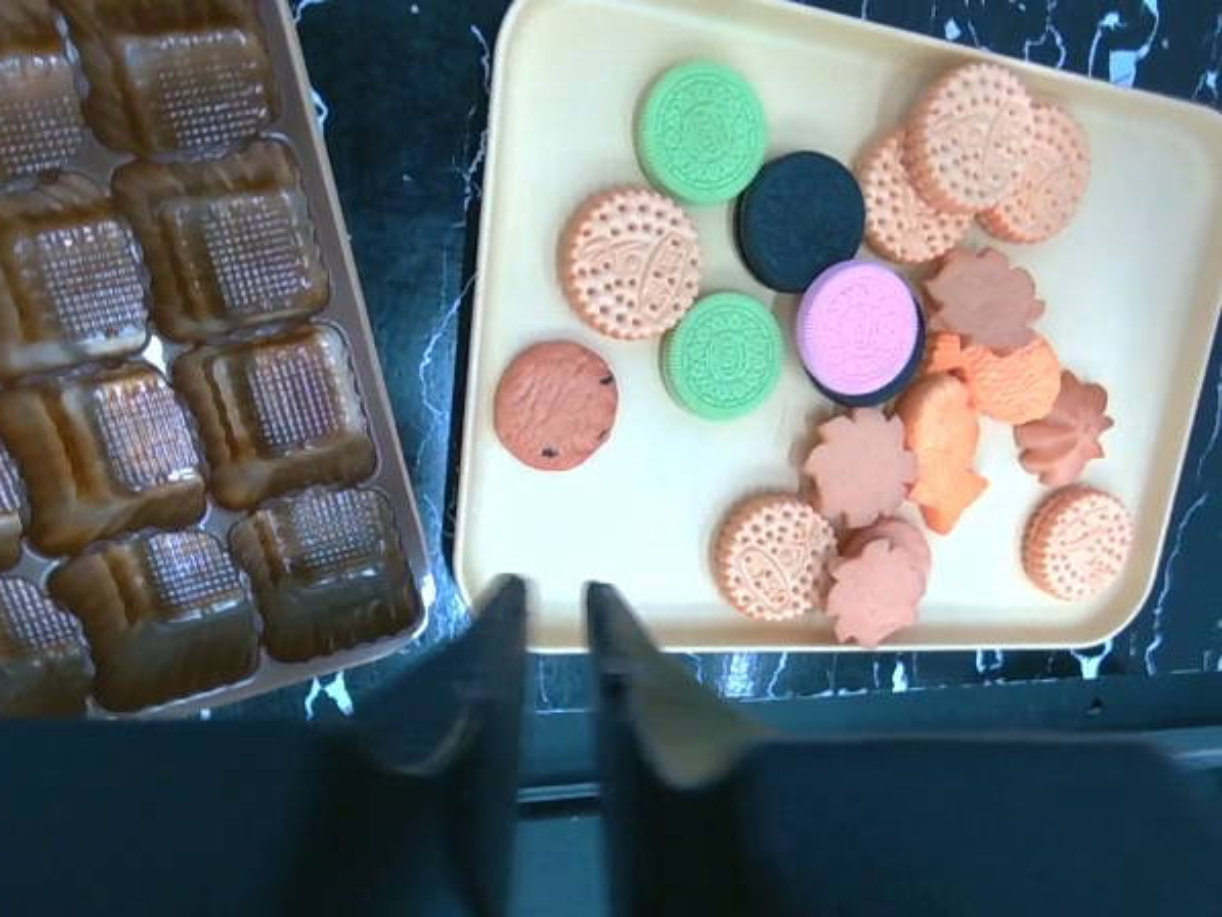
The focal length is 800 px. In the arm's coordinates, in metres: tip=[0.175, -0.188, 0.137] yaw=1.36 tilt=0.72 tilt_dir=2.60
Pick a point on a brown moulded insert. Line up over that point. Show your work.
Brown moulded insert: at (160, 602)
Going straight down, the gripper lands at: (465, 492)
Offset right in the image: about -0.085 m
Offset up in the image: about -0.019 m
Image right, in the arm's axes = (cos(yaw), sin(yaw)) = (cos(1.36), sin(1.36)) = (0.209, 0.978)
Image up, in the arm's axes = (-sin(yaw), cos(yaw)) = (-0.978, 0.209)
Move = offset right * image right + offset up * image up = -0.085 * (0.209, 0.978) + (-0.019) * (-0.978, 0.209) = (0.001, -0.087) m
Goal = tip + move = (0.175, -0.188) + (0.001, -0.087) = (0.176, -0.275) m
Length of the move = sqrt(0.001^2 + (-0.087)^2) = 0.087 m
Lined up to begin with (within 0.02 m)? 0.087 >= 0.02, so no
